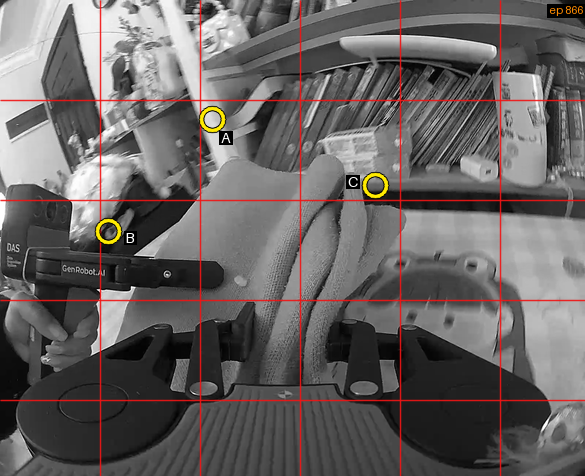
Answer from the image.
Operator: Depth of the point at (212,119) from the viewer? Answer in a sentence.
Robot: The point at (212,119) sits 50.4 cm from the camera.
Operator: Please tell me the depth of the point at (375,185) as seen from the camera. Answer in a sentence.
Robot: The camera's distance to the point at (375,185) comes out to 43.5 cm.
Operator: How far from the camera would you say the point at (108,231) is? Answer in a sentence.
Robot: The point at (108,231) has a depth from the camera of 62.4 cm.
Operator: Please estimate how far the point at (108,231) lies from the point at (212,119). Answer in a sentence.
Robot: The 3D distance between the point at (108,231) and the point at (212,119) comes to 40.8 cm.
